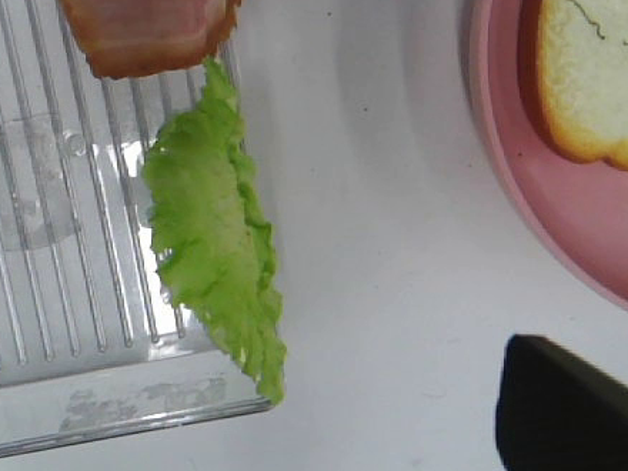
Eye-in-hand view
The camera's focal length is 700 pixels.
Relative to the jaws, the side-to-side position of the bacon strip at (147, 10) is 3.2 cm left.
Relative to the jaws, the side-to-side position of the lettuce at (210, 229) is 0.9 cm left.
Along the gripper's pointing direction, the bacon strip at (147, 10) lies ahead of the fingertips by 17.4 cm.
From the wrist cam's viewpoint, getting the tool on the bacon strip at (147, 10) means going up.
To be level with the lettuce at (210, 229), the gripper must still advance 15.1 cm.
